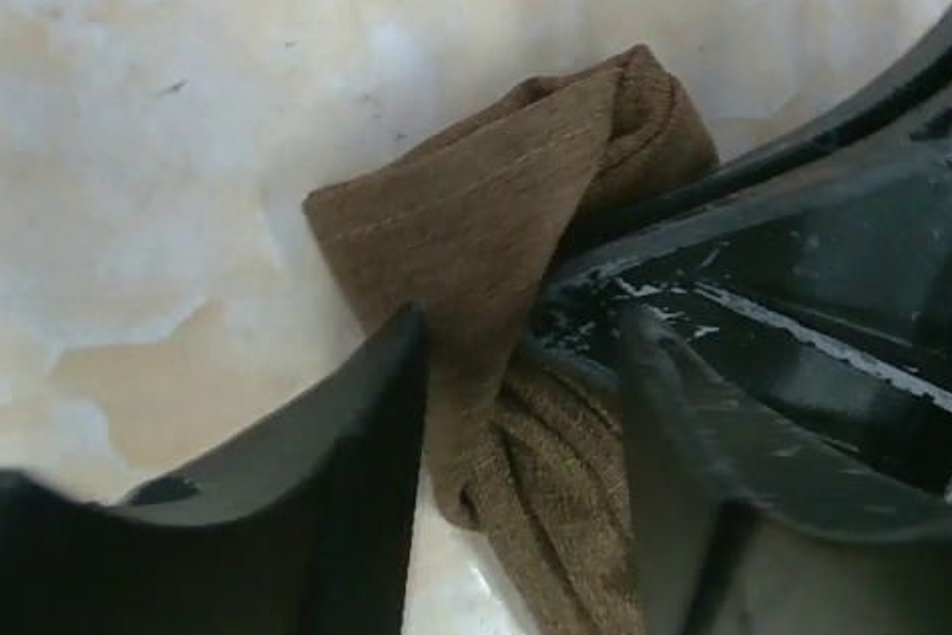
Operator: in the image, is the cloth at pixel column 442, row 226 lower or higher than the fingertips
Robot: Higher.
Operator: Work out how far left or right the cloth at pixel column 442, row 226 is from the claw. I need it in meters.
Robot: Left 0.015 meters.
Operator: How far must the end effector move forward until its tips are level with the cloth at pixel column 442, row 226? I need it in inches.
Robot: 0.7 inches.
